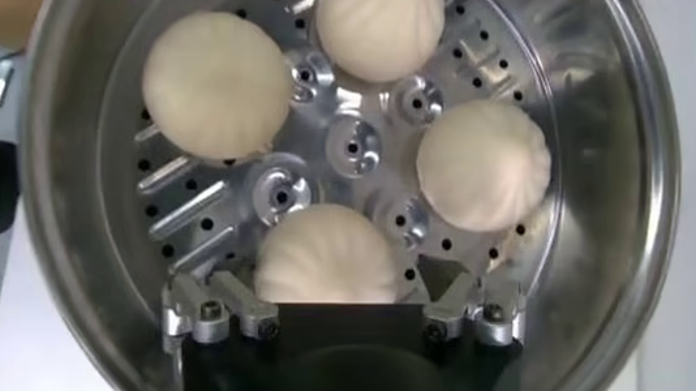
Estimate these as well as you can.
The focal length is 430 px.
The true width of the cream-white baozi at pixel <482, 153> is 0.07 m.
